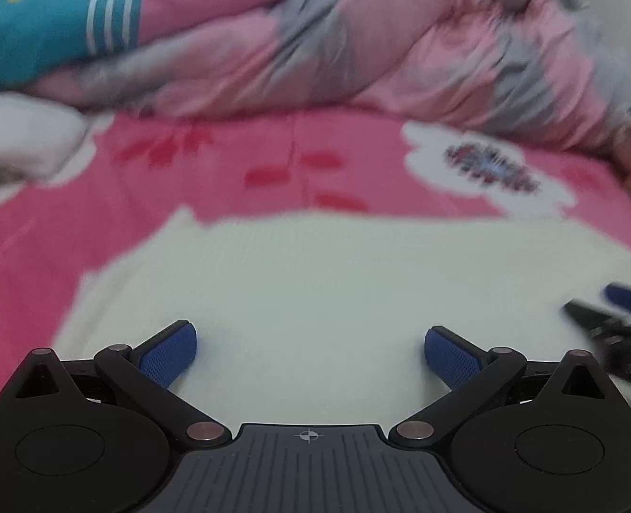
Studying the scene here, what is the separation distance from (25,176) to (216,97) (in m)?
0.255

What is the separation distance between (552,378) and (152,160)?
0.382 meters

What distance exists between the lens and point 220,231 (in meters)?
0.212

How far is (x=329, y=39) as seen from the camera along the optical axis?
0.398 meters

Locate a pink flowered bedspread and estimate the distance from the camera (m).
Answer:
(48, 241), 0.222 m

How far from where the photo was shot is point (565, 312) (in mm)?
179

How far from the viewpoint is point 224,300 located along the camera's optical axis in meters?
0.164

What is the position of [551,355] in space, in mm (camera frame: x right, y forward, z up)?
(124, 151, -53)

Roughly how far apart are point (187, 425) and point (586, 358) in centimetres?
10.5

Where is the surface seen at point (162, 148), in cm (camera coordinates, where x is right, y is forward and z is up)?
(-17.3, 36.2, 12.1)

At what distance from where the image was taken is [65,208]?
26.1 centimetres

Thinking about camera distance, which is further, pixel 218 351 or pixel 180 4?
pixel 180 4

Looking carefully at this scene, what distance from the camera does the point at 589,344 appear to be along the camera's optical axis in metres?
0.156

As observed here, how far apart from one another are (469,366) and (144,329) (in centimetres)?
13.0

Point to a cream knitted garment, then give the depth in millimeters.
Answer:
(356, 292), 179 millimeters

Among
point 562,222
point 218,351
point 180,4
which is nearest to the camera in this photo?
point 218,351

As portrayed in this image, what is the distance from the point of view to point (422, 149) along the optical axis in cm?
42.0

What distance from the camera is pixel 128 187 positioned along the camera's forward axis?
29.6cm

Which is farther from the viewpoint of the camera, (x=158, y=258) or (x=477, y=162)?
(x=477, y=162)
